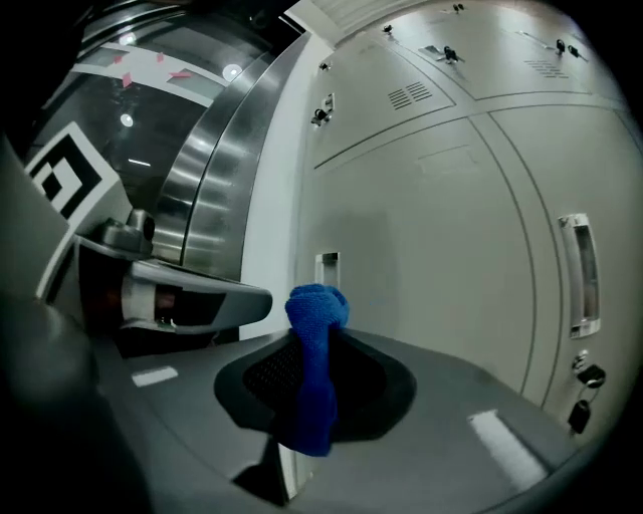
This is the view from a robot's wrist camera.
Euclidean the cloth located at column 313, row 352–point column 398, row 337: 3.8 inches
the cloth located at column 313, row 352 depth from viewpoint: 3.4 inches
point column 408, row 329 z-depth: 5.0 inches
point column 246, row 275 range from camera: 8.5 inches
camera distance point column 269, row 158 minus point column 398, row 337: 5.6 inches
point column 290, row 223 depth (from camera): 11.7 inches
point column 353, row 131 camera range: 8.7 inches
